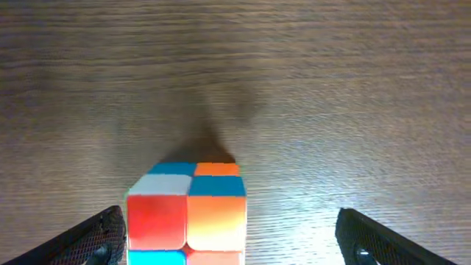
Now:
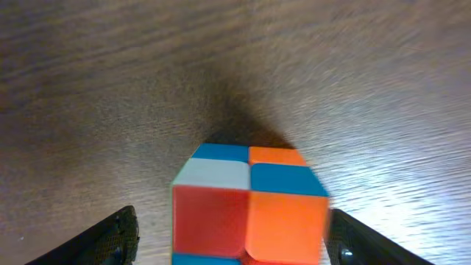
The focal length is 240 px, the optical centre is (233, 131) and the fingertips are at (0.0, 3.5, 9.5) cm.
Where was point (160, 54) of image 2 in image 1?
[152, 75]
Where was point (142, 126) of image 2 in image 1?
[124, 131]
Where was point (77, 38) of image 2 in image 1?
[83, 47]
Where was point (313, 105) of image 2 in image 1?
[261, 129]
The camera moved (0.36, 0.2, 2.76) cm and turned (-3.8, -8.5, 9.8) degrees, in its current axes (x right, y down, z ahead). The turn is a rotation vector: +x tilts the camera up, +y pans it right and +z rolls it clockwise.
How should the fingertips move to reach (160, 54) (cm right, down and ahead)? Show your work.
Match in image 1: (152, 75)
Lens distortion: small
Without the rotation = (152, 75) rotated by (3.8, 8.5, -9.8) degrees = (180, 72)
Parallax in x = 180 - 160 = 20 px
Pixels from centre = 180 - 233 = -53 px
Depth = (focal length × move right - pixels from centre × move ahead) / parallax = (240 × 0.36 - (-53) × 2.76) / 20 = (86.4 - (-146.28)) / 20 = 232.68 / 20 = 11.6 cm
Right of the camera = (x - centre x) × depth / focal length = (160 - 233) × 11.6 / 240 = -3.5 cm
Down from the camera = (y - centre y) × depth / focal length = (54 - 131) × 11.6 / 240 = -3.7 cm
From the fingertips = (right, down, depth) - fingertips = (-3.5, -3.7, 11.6) - (0.0, 3.5, 9.5) = (-3.5, -7.2, 2.1) cm
Between the fingers? no
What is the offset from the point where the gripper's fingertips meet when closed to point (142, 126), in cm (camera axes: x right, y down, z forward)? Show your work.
Match in image 1: (124, 131)
Lens distortion: small
Without the rotation = (124, 131) rotated by (3.8, 8.5, -9.8) degrees = (165, 130)
Parallax in x = 165 - 142 = 23 px
Pixels from centre = 165 - 233 = -68 px
Depth = (focal length × move right - pixels from centre × move ahead) / parallax = (240 × 0.36 - (-68) × 2.76) / 23 = (86.4 - (-187.68)) / 23 = 274.08 / 23 = 11.9 cm
Right of the camera = (x - centre x) × depth / focal length = (142 - 233) × 11.9 / 240 = -4.5 cm
Down from the camera = (y - centre y) × depth / focal length = (126 - 131) × 11.9 / 240 = -0.2 cm
From the fingertips = (right, down, depth) - fingertips = (-4.5, -0.2, 11.9) - (0.0, 3.5, 9.5) = (-4.5, -3.7, 2.4) cm
Between the fingers? no
